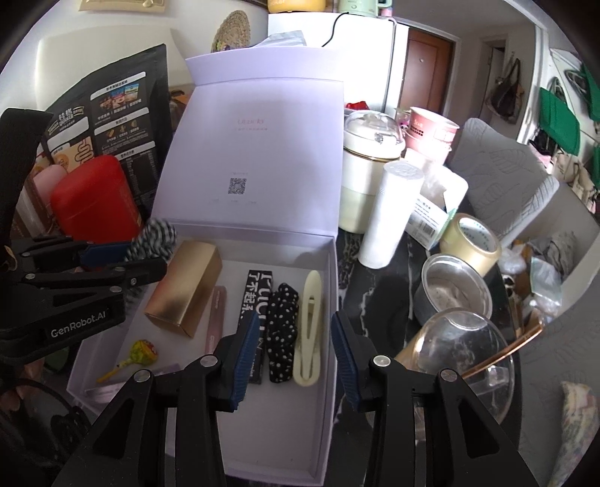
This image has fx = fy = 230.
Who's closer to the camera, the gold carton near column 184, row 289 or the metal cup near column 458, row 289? The gold carton
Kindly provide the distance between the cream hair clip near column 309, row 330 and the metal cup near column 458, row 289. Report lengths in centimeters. ~19.5 centimeters
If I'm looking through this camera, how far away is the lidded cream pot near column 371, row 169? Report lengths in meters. ~0.240 meters
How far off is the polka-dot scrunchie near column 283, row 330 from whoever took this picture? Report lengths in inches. ~7.7 inches
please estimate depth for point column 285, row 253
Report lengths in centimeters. ~25.6 centimeters
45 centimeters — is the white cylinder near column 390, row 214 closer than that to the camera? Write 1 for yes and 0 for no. 1
